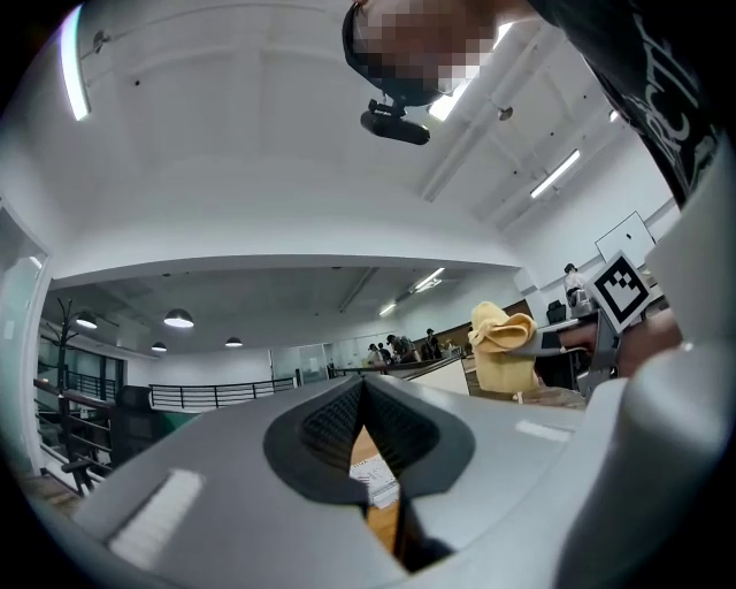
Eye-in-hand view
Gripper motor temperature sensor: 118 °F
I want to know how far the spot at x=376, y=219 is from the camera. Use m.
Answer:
Approximately 2.03 m.
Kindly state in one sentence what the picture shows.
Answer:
The picture shows a wide-angle view from a gripper in a large white room, with a yellow cloth raised on the right and a person in a dark top close by.
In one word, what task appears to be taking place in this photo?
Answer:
Grasping
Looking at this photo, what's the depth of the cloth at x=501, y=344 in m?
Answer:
I'd say 0.19 m.
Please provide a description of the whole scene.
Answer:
A fisheye view looks out over a pair of dark, textured gripper fingers into a bright indoor space with white walls, pendant lamps and black railings. On the right, a yellow cloth is held up near a black-and-white square marker, and a person wearing a cap and a dark top with white lettering leans in from above. Several other people are visible in the background.
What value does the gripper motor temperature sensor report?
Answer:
It reports 118 °F.
